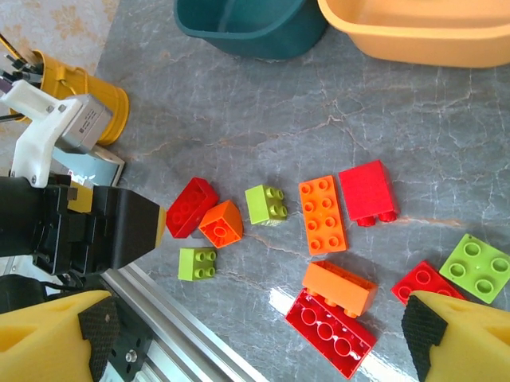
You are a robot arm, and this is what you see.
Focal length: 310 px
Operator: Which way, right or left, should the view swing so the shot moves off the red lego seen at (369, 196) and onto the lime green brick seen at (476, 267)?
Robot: right
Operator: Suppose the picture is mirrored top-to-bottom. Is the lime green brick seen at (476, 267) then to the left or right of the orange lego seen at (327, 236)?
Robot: right
